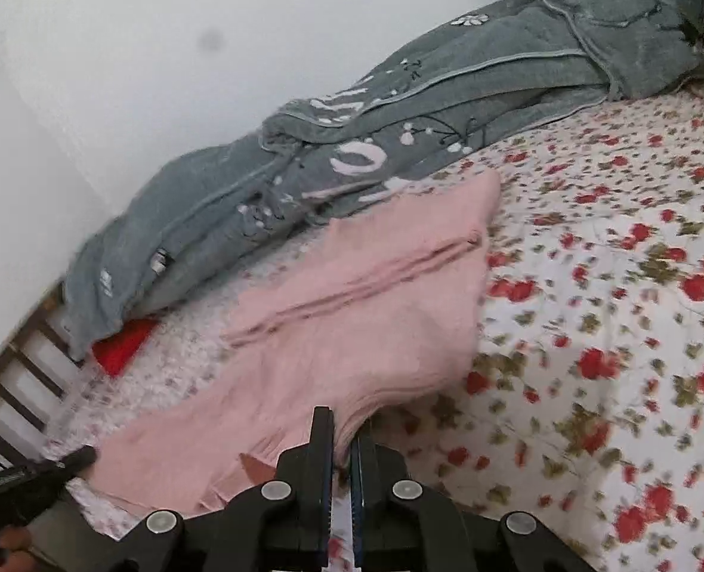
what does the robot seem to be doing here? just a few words folding a piece of clothing
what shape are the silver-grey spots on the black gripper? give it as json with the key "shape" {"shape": "round"}
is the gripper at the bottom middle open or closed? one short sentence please it's nearly closed, with the cloth pinched at its tips.
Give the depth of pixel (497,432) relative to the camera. Approximately 19.6 centimetres.
